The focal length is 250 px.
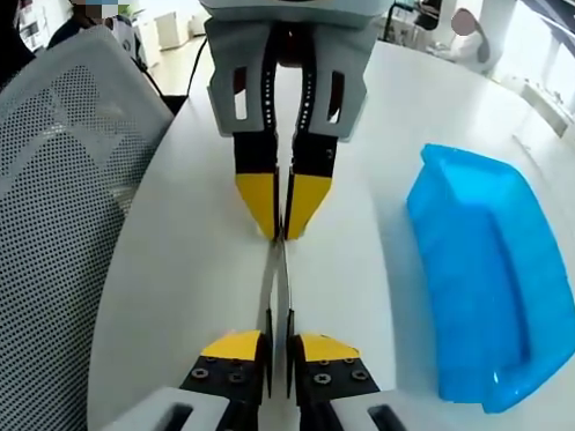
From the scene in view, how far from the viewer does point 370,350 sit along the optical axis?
0.116 m

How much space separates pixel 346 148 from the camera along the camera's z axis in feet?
0.714

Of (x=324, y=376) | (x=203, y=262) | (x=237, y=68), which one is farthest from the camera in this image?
(x=203, y=262)

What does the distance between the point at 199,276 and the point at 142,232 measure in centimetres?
6.0

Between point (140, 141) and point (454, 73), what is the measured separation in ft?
2.443

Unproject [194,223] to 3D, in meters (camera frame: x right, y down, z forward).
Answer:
(-0.065, 0.005, 0.163)

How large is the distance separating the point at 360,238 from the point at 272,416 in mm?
123

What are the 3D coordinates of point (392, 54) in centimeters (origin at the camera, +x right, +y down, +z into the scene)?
(26.3, -40.3, 47.3)

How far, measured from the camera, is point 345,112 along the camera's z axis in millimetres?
111

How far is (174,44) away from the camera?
2815 millimetres

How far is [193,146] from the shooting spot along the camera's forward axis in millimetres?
215

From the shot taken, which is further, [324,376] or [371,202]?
[371,202]

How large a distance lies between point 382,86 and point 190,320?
388 mm

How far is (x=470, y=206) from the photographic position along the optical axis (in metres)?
0.175

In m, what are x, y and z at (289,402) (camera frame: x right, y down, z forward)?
(0.002, 0.096, 0.099)

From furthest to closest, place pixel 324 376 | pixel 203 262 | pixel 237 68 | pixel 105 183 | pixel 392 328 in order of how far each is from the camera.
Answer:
pixel 105 183 > pixel 203 262 > pixel 392 328 > pixel 237 68 > pixel 324 376

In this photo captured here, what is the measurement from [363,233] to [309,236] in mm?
38

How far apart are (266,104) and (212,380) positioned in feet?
0.388

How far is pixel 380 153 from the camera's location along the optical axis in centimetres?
21.6

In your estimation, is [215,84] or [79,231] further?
[79,231]

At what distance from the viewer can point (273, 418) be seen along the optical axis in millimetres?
93

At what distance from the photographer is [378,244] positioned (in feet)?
0.517

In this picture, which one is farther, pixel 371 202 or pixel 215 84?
pixel 371 202
